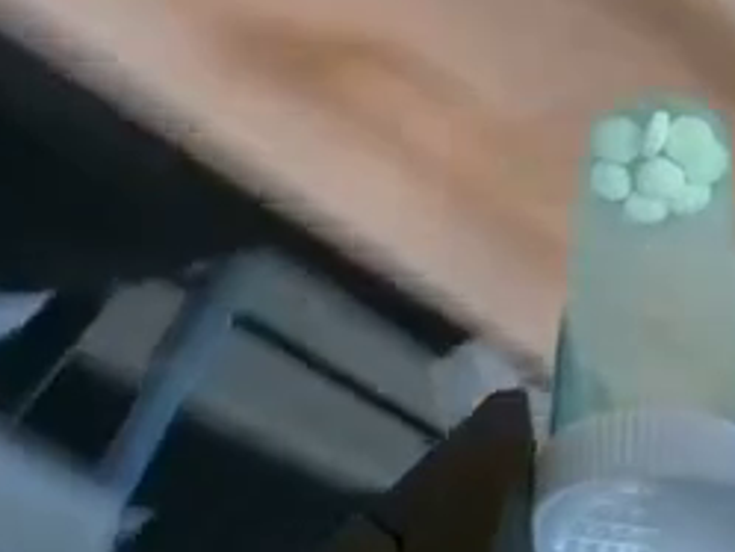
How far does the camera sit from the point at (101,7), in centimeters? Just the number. 17.8
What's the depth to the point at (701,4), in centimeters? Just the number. 12.9
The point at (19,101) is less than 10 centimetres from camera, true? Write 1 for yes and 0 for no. 0
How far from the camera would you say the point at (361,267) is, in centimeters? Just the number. 20.9
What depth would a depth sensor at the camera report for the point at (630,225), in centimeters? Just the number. 10.8
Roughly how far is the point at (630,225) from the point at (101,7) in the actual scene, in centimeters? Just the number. 11.1
